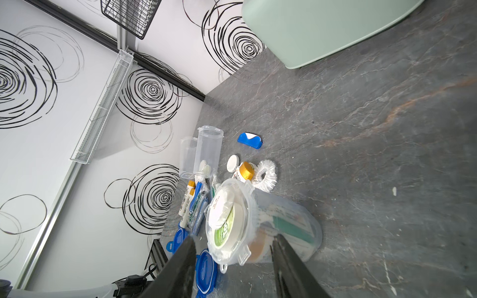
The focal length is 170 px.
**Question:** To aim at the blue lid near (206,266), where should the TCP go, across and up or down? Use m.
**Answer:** Translate 0.068 m to the left and 0.330 m down.

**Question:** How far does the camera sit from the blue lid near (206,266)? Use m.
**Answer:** 0.402 m from the camera.

